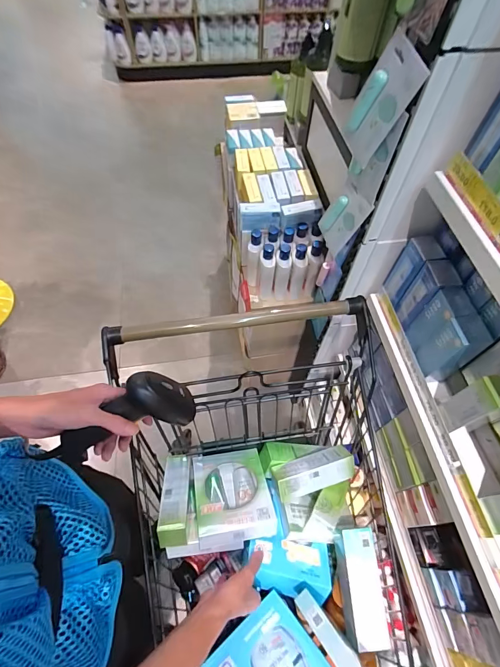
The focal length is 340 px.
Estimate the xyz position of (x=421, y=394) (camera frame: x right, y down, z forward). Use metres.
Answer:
(0.319, 0.113, 0.637)

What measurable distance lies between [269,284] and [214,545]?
62.9 centimetres

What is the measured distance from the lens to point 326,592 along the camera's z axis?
56.8 centimetres

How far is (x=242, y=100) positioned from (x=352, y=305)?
3.105 ft

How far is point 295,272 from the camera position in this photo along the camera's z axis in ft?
2.96

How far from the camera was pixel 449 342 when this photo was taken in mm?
556

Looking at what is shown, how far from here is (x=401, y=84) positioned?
0.42 metres

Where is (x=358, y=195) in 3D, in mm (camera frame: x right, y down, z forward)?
(184, -235, 583)

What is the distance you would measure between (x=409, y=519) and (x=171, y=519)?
1.711 feet

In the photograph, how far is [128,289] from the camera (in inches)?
72.30

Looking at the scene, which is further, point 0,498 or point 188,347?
point 188,347

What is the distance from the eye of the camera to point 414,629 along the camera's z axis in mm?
887

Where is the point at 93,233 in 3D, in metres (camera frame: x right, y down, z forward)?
(-0.944, -0.605, 2.072)

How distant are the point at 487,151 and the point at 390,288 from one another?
0.29 meters

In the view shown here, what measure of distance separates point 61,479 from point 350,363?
0.48 m

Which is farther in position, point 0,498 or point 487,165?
point 487,165

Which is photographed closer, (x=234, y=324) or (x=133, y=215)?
(x=234, y=324)

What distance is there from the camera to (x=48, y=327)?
5.424 ft

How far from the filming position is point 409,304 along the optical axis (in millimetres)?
672

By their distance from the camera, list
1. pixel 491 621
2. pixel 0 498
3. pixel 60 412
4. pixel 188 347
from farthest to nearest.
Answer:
pixel 188 347 > pixel 491 621 > pixel 60 412 > pixel 0 498

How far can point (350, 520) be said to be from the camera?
67.1 cm

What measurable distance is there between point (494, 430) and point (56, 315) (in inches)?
70.89

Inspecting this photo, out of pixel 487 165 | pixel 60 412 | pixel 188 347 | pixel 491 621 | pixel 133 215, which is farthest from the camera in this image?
pixel 133 215
